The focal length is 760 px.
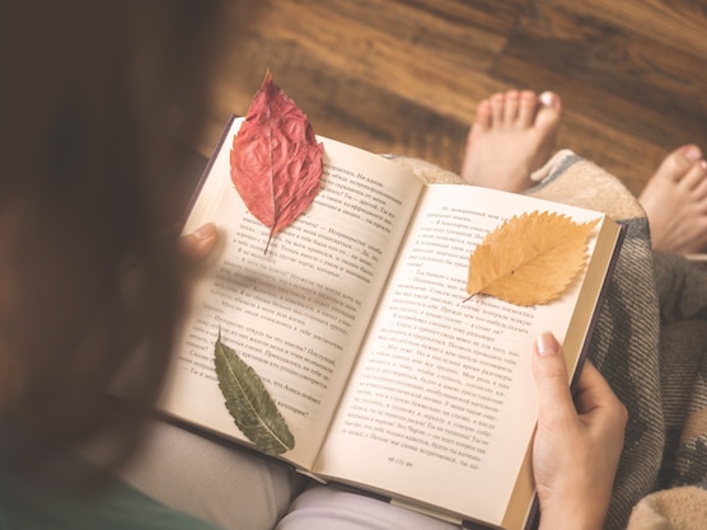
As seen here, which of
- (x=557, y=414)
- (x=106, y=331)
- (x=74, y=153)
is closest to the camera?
(x=74, y=153)

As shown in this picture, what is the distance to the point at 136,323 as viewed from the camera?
0.46 m

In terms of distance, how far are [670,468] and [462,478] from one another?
0.29 meters

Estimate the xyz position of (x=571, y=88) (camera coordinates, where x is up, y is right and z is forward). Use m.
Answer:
(0.28, 0.34, 1.19)

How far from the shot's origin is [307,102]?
3.90ft

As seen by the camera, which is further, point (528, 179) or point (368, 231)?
point (528, 179)

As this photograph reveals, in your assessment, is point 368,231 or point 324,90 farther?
point 324,90

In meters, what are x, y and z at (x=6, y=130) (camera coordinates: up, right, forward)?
(0.06, -0.15, 0.33)

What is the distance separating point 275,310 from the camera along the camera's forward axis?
706mm

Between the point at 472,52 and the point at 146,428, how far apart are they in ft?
2.87

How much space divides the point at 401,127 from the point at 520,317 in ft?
1.88

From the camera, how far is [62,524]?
20.8 inches

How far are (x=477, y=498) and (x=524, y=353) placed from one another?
130 millimetres

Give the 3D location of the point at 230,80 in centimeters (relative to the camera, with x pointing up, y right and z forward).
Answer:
(27, -18, 112)

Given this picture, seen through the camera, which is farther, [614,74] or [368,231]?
[614,74]

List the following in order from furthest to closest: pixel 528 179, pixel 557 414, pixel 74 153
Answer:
1. pixel 528 179
2. pixel 557 414
3. pixel 74 153

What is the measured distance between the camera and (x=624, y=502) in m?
0.74

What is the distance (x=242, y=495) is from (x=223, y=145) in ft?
1.11

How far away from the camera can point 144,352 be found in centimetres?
49

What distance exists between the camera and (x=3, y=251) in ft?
1.27

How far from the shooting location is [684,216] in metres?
1.11

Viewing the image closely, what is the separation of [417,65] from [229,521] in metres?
0.77

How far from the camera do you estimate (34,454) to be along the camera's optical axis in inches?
20.2
